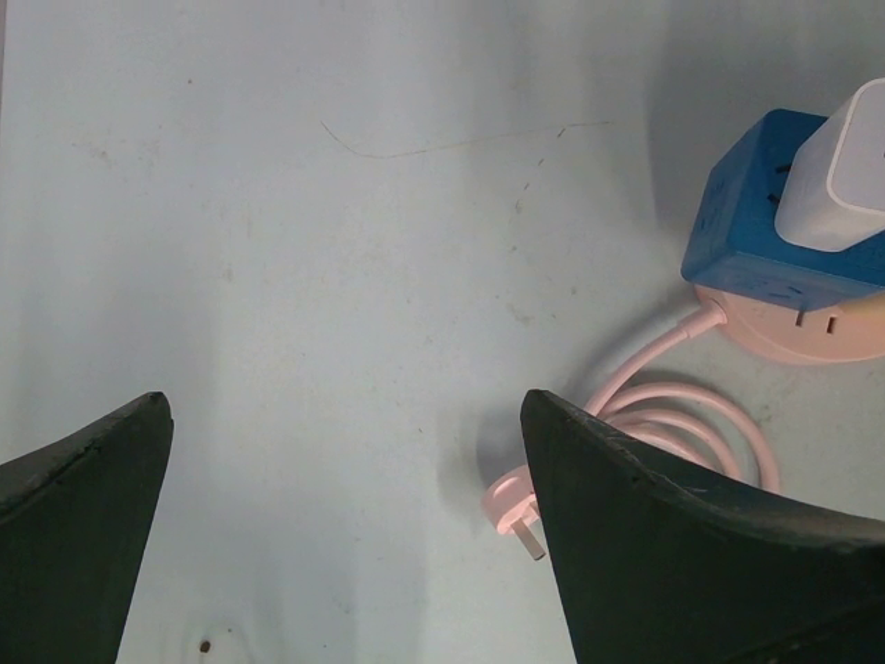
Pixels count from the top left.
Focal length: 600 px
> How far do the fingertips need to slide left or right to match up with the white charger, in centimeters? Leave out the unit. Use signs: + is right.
16
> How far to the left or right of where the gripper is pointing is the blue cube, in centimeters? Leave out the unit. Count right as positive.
15
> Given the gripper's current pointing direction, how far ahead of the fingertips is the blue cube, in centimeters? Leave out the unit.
9
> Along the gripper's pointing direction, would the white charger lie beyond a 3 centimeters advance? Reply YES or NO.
YES.
